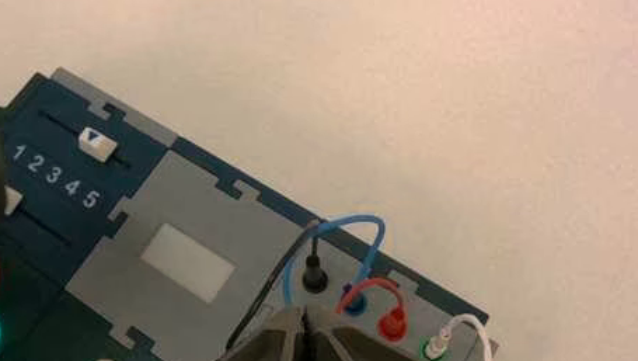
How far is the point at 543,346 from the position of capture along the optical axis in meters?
0.381

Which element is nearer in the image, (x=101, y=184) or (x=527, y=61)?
(x=101, y=184)

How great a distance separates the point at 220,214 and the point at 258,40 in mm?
200

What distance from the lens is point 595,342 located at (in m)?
0.381

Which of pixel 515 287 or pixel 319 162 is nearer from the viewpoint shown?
pixel 515 287

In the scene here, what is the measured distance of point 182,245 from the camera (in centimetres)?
32.8

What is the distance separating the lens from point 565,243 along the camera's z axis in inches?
16.04

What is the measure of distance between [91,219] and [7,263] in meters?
0.054

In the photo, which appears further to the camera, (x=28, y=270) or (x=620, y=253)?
(x=620, y=253)

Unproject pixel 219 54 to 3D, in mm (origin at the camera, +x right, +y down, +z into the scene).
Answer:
(-81, -101, 482)

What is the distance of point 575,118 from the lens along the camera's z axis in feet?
1.459

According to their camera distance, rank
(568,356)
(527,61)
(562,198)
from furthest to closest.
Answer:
1. (527,61)
2. (562,198)
3. (568,356)

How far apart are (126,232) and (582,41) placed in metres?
0.361

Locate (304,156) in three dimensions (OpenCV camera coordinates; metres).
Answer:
(-0.011, -0.017, 0.442)

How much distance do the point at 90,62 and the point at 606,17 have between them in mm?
406

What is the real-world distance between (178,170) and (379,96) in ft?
0.589

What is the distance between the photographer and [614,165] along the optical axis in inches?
16.87

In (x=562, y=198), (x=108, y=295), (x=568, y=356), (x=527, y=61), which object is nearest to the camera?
(x=108, y=295)

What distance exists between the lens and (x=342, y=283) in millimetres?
316

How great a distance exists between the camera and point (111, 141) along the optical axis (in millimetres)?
344

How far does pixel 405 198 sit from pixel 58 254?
232 millimetres

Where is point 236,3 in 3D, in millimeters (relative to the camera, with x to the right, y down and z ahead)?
(-70, -146, 501)

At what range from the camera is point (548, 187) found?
0.424 metres
